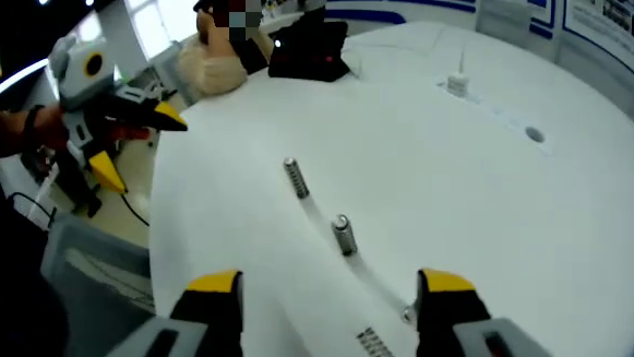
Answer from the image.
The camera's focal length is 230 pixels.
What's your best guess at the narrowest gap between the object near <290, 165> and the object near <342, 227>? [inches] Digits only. 3.2
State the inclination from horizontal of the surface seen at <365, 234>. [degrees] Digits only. 0
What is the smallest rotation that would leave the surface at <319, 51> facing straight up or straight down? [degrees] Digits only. 51
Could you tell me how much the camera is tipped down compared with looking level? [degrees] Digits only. 46
